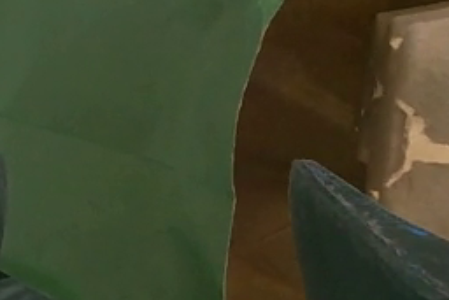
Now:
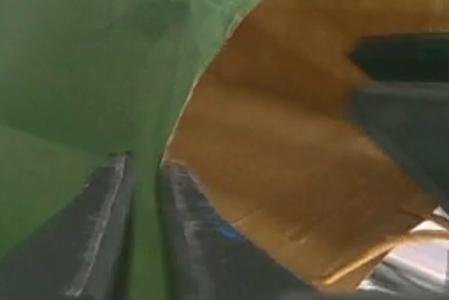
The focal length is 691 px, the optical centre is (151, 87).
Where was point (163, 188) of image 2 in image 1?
on the gripper
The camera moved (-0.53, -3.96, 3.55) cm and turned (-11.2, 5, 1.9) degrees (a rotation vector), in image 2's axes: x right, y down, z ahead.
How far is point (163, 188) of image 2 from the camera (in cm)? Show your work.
In image 1: it moves with the camera, so can't triangulate
Estimated depth ≈ 12.2 cm
